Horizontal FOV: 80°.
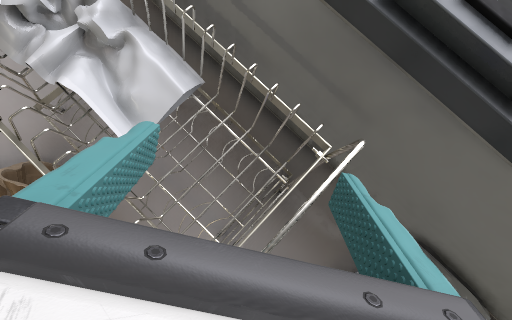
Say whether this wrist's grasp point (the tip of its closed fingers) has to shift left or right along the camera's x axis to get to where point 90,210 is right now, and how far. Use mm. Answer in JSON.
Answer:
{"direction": "left", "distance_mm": 52}

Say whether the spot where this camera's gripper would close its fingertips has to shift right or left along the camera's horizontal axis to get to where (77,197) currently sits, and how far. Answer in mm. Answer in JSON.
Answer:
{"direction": "left", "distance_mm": 50}

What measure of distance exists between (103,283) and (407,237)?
0.386 ft

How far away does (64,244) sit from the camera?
0.199ft

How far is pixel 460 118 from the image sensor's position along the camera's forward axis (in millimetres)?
297

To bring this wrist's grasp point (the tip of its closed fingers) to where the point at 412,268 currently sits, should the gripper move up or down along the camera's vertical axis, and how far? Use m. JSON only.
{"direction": "down", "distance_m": 0.035}

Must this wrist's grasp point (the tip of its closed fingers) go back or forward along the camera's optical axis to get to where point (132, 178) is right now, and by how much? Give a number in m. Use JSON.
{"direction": "back", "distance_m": 0.039}

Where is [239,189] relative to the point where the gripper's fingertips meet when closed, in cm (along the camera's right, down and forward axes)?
(-2.9, 5.5, 42.6)

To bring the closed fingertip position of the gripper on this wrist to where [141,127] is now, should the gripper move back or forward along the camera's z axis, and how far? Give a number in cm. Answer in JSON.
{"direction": "back", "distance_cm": 2.5}

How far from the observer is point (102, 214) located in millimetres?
118

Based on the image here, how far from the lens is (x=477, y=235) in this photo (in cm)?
43.3

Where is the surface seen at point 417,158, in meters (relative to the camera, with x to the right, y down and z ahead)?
(0.212, -0.002, 0.401)

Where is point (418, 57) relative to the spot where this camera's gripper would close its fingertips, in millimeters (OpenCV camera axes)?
(153, -98, 95)

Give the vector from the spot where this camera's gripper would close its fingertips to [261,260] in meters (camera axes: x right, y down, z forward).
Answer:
(0.006, 0.020, -0.113)

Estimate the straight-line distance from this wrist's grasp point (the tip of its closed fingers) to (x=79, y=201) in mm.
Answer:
104

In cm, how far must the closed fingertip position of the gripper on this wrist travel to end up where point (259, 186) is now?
43.3

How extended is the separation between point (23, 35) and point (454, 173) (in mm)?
527

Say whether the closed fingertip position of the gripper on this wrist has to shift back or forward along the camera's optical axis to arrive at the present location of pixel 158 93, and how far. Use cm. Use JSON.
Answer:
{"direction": "forward", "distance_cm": 16.3}

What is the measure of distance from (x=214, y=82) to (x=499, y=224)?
1.759ft

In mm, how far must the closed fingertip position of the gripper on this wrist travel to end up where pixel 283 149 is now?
455
